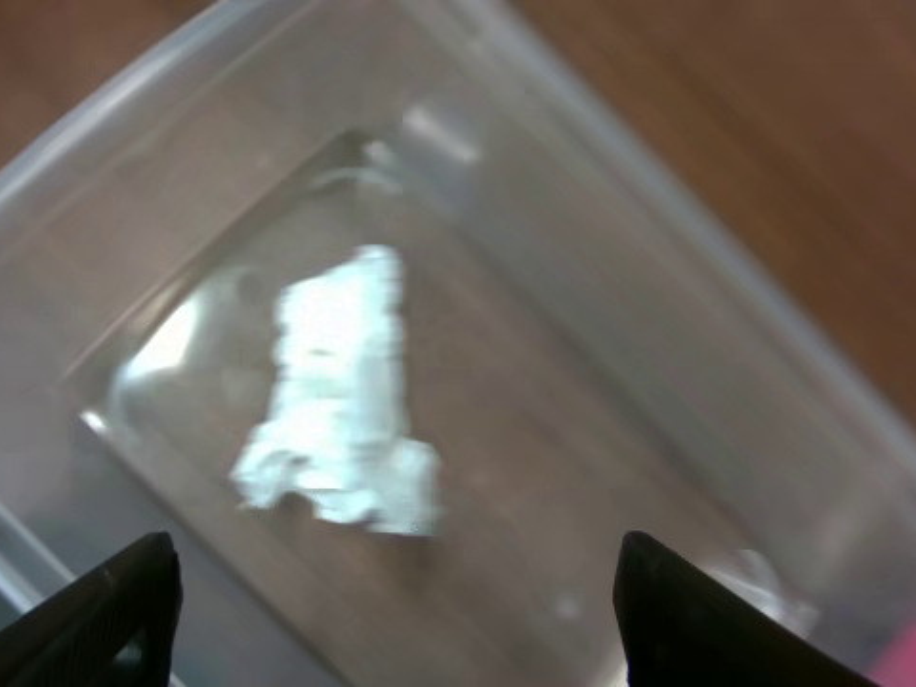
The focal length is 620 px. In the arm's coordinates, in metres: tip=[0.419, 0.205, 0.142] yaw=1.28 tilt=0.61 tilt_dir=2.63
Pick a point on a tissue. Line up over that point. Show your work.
Tissue: pixel (333, 451)
Where the gripper would land: (346, 489)
Offset right in the image ≈ -0.005 m
Offset up in the image ≈ 0.014 m
Image right, in the arm's axes = (cos(yaw), sin(yaw)) = (cos(1.28), sin(1.28)) = (0.287, 0.958)
Image up, in the arm's axes = (-sin(yaw), cos(yaw)) = (-0.958, 0.287)
Move = offset right × image right + offset up × image up = -0.005 × (0.287, 0.958) + 0.014 × (-0.958, 0.287) = (-0.015, -0.001) m
New position = tip + move = (0.419, 0.205) + (-0.015, -0.001) = (0.404, 0.204) m
Length of the move = √((-0.015)² + (-0.001)²) = 0.015 m
Lined up before moving (within 0.02 m)? 0.015 < 0.02, so yes
